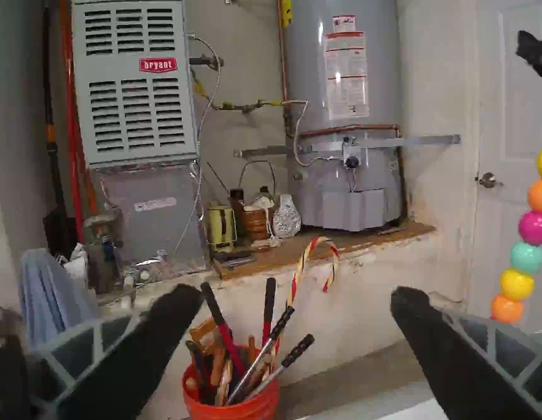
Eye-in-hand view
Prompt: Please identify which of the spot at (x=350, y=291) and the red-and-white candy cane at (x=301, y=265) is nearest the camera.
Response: The red-and-white candy cane at (x=301, y=265).

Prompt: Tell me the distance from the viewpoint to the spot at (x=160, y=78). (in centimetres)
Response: 96.3 centimetres from the camera.

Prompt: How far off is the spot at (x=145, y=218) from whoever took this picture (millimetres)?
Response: 1181 millimetres, roughly.

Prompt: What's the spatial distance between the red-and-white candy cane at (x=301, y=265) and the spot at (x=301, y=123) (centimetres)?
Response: Roughly 73.1 centimetres in a straight line.

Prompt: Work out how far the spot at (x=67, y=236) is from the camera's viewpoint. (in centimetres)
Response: About 126.3 centimetres from the camera.

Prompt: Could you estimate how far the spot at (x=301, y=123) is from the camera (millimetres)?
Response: I'd say 1462 millimetres.

